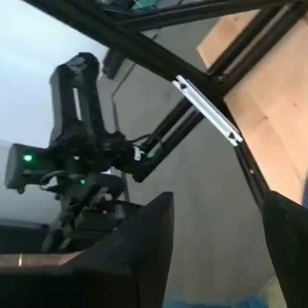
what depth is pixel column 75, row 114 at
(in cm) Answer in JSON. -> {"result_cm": 61.8}
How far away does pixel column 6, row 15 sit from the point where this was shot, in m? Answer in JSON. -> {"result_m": 2.972}
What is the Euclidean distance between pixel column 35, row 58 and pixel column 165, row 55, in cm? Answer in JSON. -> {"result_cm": 304.9}
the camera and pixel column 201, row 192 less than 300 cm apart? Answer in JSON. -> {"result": true}
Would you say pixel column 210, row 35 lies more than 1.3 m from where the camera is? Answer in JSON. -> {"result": false}
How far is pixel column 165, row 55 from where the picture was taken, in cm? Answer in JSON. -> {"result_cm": 46.2}
